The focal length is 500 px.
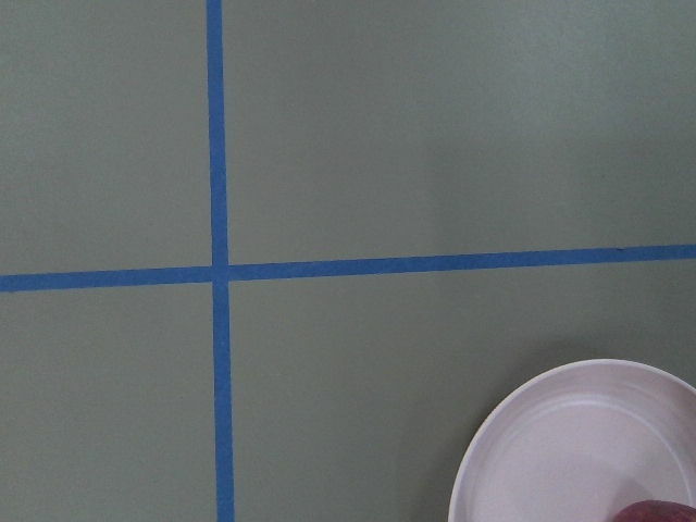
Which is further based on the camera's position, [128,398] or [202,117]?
[202,117]

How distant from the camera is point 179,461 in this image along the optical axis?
30.4cm

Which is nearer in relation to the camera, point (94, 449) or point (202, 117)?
point (94, 449)

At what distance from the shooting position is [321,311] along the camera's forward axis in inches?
12.76

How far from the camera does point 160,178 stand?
326 mm

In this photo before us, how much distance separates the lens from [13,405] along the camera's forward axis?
0.986 feet

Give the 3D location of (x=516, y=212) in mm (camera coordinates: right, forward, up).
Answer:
(115, 345, 34)

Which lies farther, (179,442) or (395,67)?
(395,67)

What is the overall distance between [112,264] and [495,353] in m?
0.251

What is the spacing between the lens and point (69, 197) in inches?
12.59

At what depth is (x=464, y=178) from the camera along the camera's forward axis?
13.58 inches

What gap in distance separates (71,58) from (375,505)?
1.144ft

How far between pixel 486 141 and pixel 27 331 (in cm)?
32.0

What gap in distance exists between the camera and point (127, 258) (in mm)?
318

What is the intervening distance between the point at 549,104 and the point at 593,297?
139 mm

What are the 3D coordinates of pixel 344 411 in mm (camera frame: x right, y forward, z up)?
(-2, 317, -93)

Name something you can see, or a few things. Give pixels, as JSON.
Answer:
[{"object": "apple", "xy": [663, 511]}]

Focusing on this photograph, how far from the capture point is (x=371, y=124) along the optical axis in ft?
1.129
